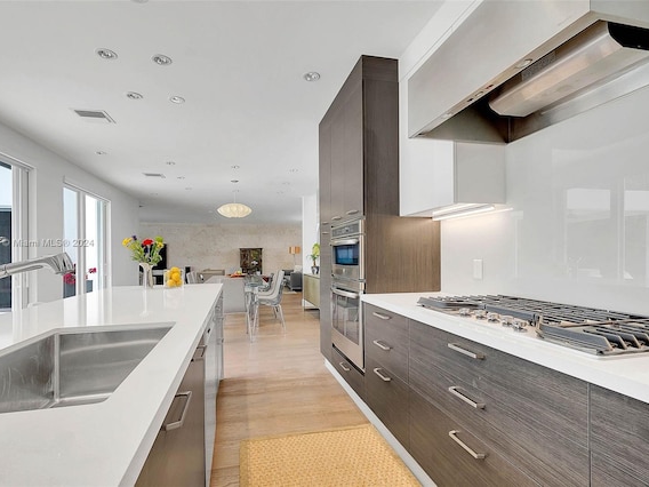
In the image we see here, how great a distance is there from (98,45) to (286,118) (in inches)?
68.0

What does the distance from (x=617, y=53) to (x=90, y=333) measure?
2103 mm

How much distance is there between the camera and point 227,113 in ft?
11.5

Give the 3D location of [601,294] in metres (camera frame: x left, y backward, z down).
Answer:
(-1.09, -1.44, 0.20)

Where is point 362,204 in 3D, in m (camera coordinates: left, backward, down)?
(-0.26, -2.50, -0.28)

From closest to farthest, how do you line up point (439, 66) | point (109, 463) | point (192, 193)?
point (109, 463) < point (439, 66) < point (192, 193)

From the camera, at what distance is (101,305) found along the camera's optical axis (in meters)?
1.82

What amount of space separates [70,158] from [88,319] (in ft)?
15.5

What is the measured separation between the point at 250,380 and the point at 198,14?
9.33ft

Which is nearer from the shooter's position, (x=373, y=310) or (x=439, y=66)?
(x=439, y=66)

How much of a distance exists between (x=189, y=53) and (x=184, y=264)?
13175mm

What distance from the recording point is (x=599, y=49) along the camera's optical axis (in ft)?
4.03

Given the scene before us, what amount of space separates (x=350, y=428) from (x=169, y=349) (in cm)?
173

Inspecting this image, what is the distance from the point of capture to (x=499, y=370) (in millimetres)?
1183

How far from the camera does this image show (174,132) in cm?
399

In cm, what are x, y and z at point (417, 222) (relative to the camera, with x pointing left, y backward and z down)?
(-66, -257, -15)

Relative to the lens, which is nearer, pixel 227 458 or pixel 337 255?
pixel 227 458

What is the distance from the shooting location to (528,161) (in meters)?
1.86

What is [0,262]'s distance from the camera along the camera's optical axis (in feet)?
12.7

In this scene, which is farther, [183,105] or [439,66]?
[183,105]

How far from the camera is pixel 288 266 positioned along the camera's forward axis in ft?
51.8

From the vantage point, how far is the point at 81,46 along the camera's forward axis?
90.5 inches

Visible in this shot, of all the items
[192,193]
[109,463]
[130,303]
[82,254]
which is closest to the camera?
[109,463]
